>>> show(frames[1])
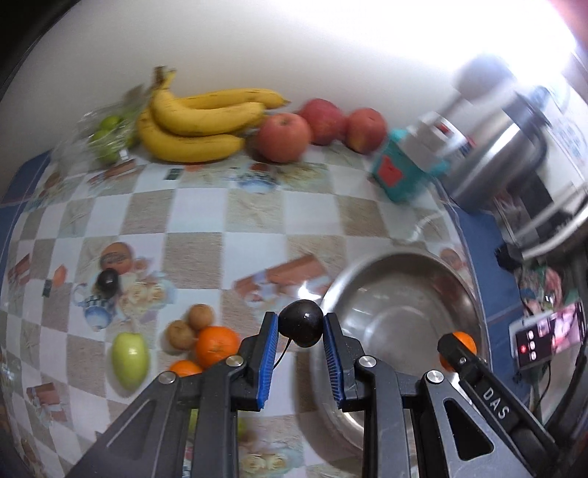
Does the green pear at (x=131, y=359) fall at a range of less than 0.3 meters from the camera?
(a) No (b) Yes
b
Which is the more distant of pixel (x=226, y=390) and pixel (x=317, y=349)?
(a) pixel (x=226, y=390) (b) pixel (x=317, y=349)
b
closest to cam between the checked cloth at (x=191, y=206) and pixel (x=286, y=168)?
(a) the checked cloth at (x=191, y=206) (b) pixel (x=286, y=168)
a
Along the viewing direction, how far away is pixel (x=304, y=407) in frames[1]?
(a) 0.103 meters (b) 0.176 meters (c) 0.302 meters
b
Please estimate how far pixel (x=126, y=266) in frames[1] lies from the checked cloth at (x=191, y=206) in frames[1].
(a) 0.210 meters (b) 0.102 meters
b
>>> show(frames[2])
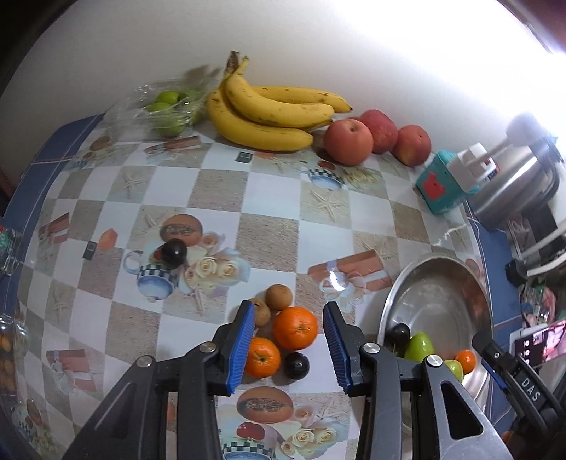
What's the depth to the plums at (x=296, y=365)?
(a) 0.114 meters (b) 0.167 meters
b
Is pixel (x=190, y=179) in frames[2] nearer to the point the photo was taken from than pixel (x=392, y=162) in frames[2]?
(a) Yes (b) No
a
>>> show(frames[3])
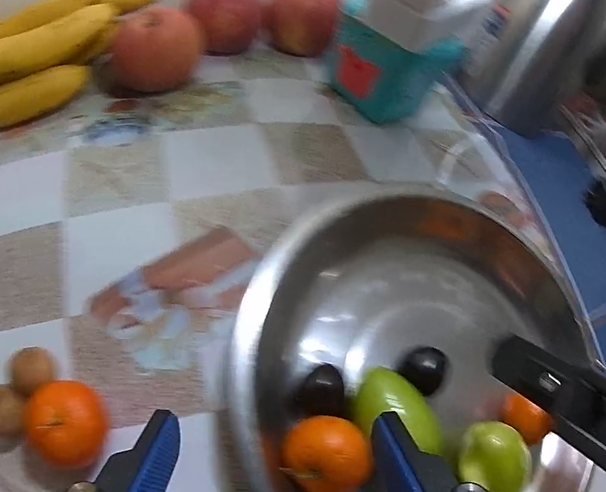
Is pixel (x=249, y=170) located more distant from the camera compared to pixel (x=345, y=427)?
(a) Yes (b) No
a
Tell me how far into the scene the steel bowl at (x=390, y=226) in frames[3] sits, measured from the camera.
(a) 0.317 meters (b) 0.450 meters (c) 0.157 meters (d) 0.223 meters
d
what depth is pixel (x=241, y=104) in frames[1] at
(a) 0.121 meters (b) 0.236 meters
b
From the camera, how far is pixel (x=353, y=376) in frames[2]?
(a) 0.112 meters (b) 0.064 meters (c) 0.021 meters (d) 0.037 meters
b
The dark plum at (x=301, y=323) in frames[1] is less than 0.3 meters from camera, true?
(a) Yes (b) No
a
